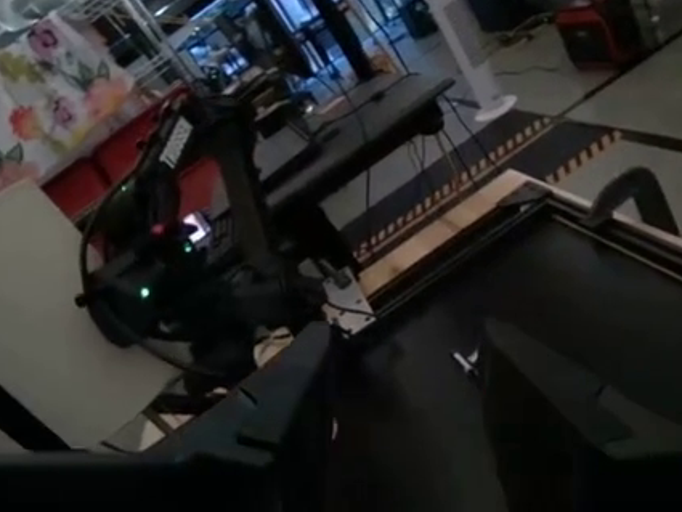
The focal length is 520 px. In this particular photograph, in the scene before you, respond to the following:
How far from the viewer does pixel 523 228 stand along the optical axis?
71.0cm

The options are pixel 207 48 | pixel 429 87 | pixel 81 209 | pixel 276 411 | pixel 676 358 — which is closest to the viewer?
pixel 276 411

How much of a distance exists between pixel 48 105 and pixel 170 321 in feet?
6.880

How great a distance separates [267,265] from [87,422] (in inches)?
10.09

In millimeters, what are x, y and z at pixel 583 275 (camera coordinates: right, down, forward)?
(271, 22, 581)

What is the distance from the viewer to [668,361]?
1.448 ft

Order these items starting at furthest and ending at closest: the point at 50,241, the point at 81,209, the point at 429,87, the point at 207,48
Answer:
the point at 207,48
the point at 81,209
the point at 429,87
the point at 50,241

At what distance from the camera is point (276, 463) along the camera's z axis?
0.201ft

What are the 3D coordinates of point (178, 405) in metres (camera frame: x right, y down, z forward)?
(-0.215, 0.198, 0.695)

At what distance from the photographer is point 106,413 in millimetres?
526

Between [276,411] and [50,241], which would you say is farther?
[50,241]

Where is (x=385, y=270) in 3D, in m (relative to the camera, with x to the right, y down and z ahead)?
(0.070, 0.022, 0.816)

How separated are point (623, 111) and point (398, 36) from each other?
237.3 centimetres

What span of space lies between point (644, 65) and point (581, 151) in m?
0.800

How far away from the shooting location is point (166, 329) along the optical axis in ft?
1.744

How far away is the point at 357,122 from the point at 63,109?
1.716 meters

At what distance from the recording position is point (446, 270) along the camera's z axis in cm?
72.0

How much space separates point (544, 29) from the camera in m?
3.941

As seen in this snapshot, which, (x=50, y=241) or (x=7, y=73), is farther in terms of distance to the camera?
(x=7, y=73)

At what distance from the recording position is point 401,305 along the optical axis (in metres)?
0.719

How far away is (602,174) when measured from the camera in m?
2.206

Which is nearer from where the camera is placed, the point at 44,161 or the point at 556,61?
the point at 44,161

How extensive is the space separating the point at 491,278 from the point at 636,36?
2.813m
